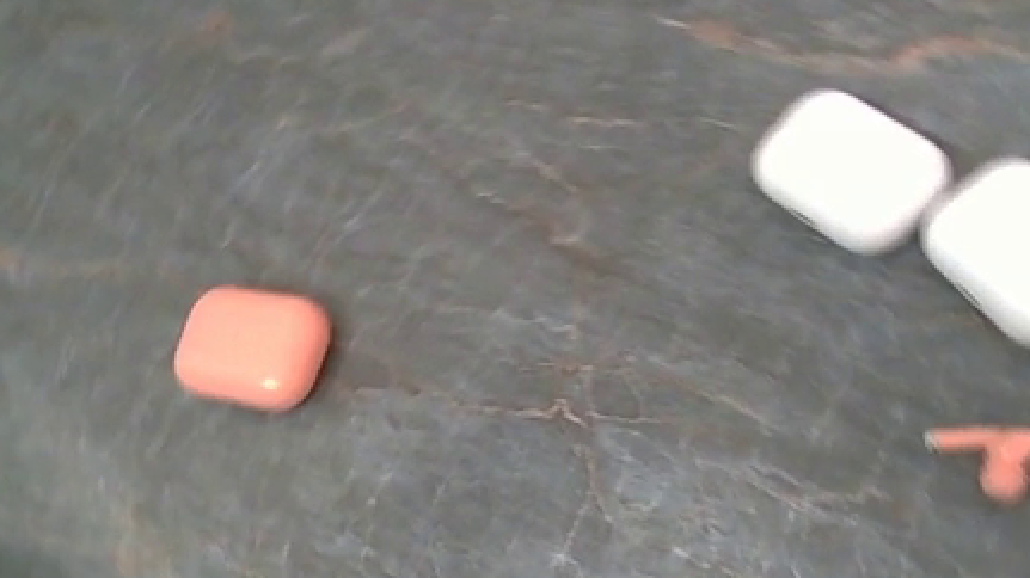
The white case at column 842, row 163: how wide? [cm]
5.7cm
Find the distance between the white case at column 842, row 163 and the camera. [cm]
30.7cm
